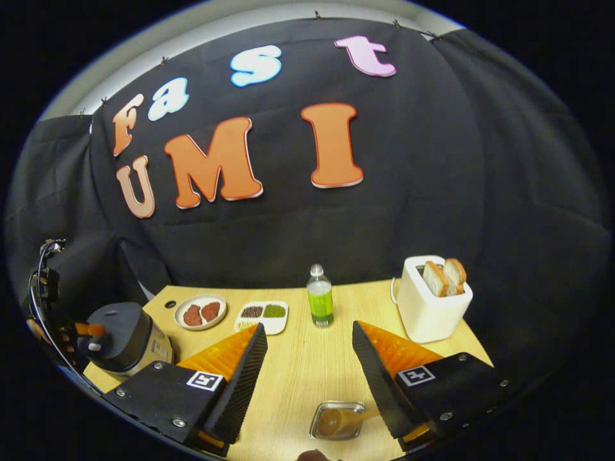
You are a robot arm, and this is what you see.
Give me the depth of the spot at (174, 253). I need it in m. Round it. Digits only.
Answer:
0.75
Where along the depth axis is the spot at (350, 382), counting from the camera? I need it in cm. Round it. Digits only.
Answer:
30
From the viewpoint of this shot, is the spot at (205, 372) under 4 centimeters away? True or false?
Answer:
False.
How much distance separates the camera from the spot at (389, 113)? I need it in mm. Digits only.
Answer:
496
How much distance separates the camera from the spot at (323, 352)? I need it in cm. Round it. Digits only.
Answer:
41
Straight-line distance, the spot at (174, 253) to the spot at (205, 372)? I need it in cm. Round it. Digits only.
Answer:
86
